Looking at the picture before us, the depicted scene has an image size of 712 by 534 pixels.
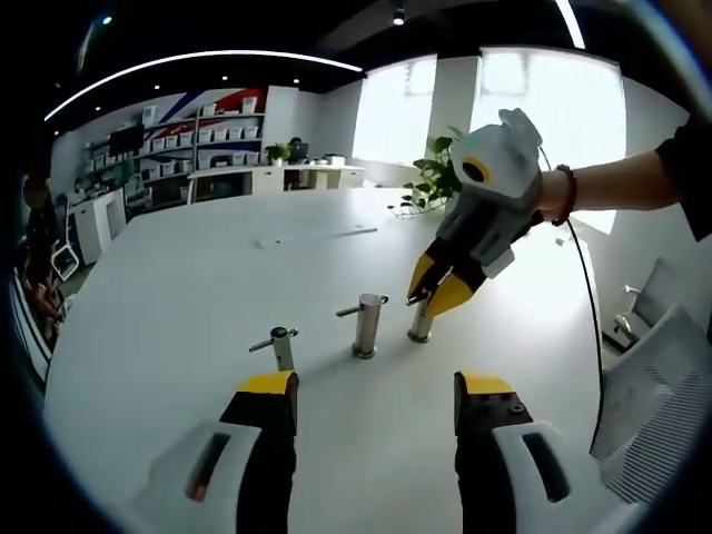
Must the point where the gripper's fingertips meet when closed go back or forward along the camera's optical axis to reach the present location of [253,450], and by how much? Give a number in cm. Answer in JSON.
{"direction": "back", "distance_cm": 6.8}

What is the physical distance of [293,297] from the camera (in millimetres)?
302

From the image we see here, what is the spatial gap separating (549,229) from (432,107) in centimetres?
234.7

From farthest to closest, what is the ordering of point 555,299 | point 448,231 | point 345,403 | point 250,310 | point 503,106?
point 503,106 → point 555,299 → point 250,310 → point 448,231 → point 345,403

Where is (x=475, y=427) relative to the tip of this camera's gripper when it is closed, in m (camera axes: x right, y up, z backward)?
(0.032, 0.005, 0.054)

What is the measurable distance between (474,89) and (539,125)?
36.35 inches

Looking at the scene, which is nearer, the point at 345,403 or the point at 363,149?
the point at 345,403

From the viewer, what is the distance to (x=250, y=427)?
0.058 metres

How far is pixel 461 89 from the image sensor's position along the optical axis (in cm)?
213.0

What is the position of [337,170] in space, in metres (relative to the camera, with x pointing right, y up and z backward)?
(-0.480, 1.437, -3.135)

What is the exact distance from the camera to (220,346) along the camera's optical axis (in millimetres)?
203

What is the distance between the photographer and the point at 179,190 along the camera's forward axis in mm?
3339

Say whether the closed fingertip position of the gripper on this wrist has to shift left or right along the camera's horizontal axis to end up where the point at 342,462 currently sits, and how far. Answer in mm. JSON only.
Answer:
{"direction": "left", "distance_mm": 25}

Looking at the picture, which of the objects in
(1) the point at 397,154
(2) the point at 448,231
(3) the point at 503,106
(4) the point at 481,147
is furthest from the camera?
(1) the point at 397,154

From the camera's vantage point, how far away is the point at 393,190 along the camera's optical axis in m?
1.316

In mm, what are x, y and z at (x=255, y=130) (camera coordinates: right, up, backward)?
(-2408, 2918, -3821)

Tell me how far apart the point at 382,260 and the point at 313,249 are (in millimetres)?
134

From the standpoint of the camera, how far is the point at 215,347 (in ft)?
0.653

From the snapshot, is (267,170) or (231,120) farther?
(231,120)

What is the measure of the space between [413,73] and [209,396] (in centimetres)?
415.1

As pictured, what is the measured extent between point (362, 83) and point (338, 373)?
4960mm

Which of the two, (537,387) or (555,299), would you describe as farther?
(555,299)

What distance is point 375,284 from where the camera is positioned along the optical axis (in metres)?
0.359

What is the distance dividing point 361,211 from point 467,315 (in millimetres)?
543

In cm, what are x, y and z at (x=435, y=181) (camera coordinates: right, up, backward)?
(23.2, 32.2, -78.5)

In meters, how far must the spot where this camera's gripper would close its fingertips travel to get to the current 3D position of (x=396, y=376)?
0.106

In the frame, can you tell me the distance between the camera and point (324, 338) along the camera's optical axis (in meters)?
0.244
